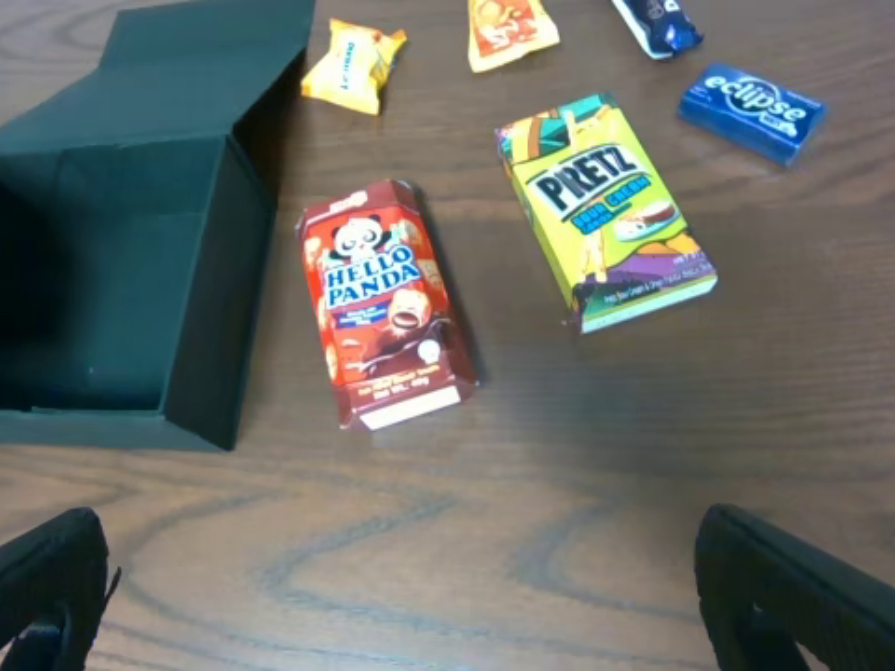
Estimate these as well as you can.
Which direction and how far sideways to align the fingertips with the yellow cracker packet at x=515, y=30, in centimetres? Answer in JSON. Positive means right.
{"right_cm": 8.8}
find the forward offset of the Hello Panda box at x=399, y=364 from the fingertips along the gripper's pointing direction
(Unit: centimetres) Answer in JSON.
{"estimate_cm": 21.7}
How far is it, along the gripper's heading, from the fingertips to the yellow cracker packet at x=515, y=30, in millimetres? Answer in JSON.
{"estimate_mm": 424}
